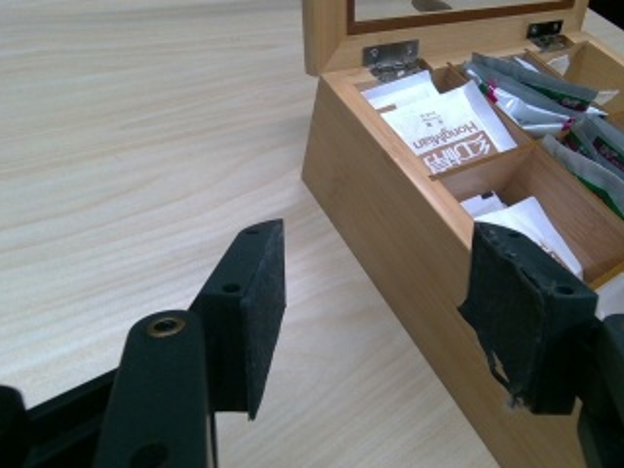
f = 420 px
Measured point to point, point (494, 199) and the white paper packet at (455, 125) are 4.3cm apart.
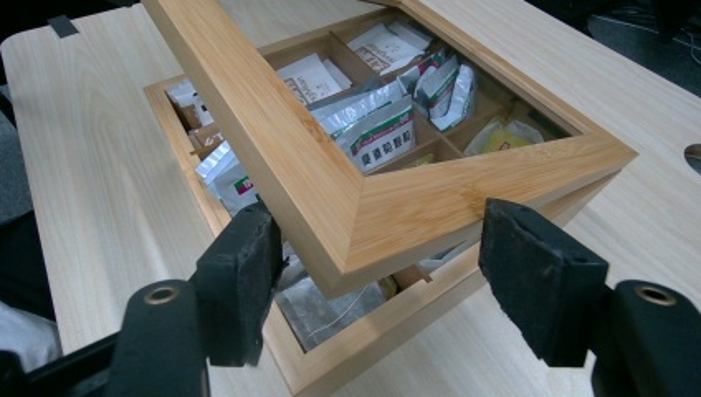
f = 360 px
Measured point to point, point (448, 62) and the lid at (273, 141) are 20.1cm apart.
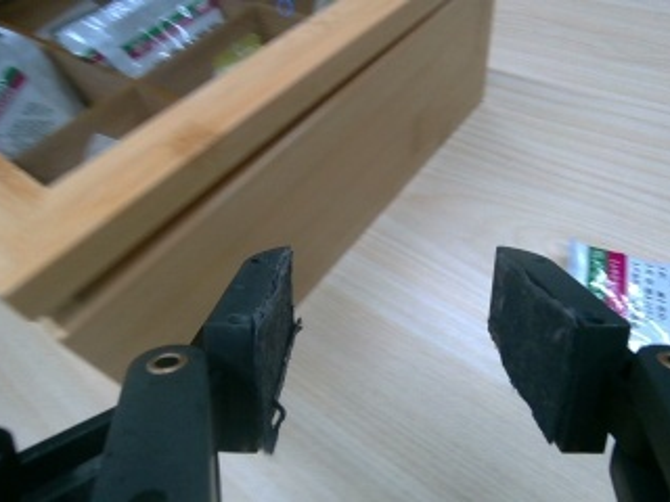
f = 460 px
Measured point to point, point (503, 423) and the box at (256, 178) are 11.6cm apart.
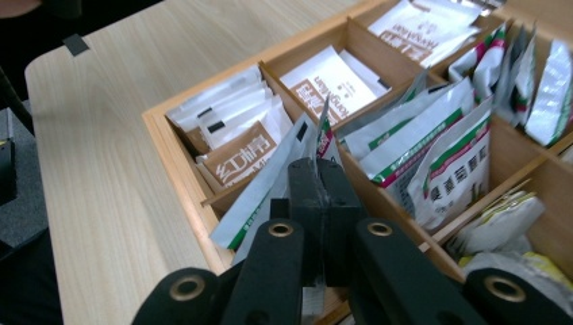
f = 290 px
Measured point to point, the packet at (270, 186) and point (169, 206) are 14.0cm apart.
